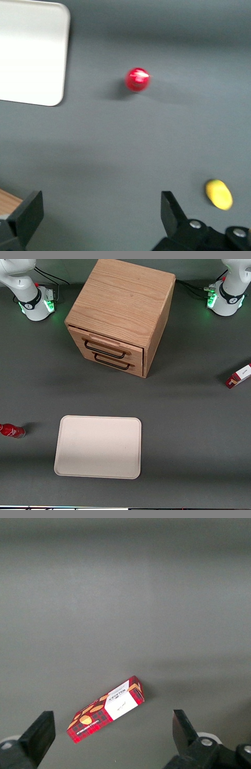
The z-distance from the camera to the lemon at [219, 194] is 55.7 cm.
The point at [175, 8] is at a depth of 52.9 cm.
Along the camera's viewing axis, the point at [75, 87] is 55.4 cm out.
